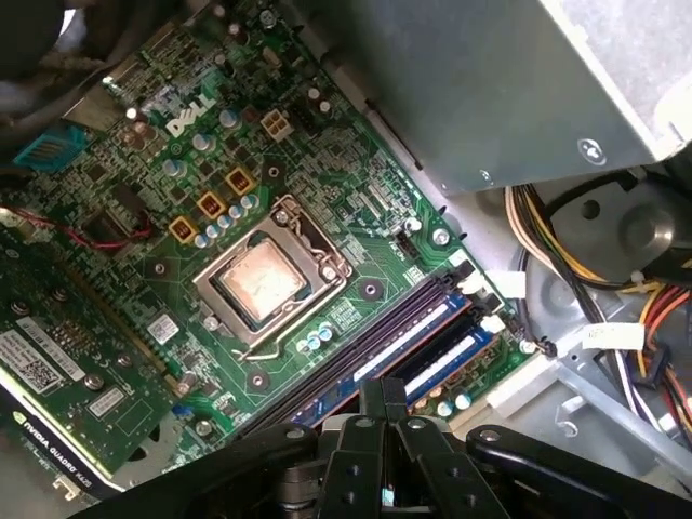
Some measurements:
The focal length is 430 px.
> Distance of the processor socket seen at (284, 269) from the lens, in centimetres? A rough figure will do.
21 cm
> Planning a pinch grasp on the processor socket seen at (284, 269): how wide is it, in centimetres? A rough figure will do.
7 cm
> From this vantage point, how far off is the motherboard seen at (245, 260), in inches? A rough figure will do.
8 in
